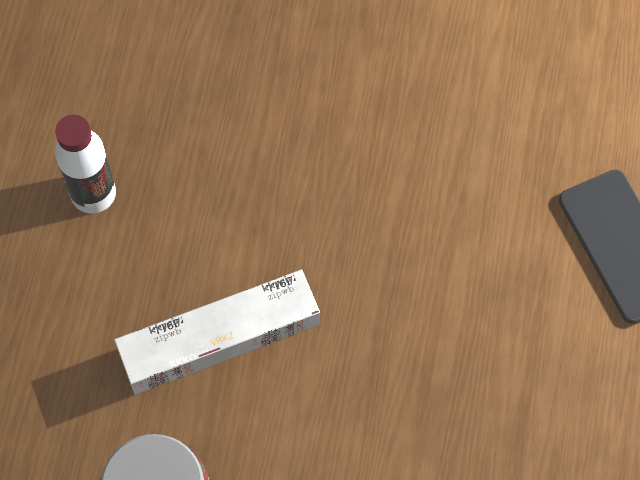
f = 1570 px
Not the pixel distance, the real one: how far is the phone at (x=609, y=235) from the bottle at (x=84, y=165)? Measure in m.
0.5 m

How far does the camera sit from the phone at (x=609, y=235)? Measure in m.
1.5 m

If I'm looking through this camera, how far away is the surface at (x=165, y=450)? Measure in m.
1.3 m

Find the depth of the surface at (x=82, y=174). Measure in m.
1.4 m

What's the depth of the box at (x=218, y=331) in this frame? Measure in m.
1.4 m

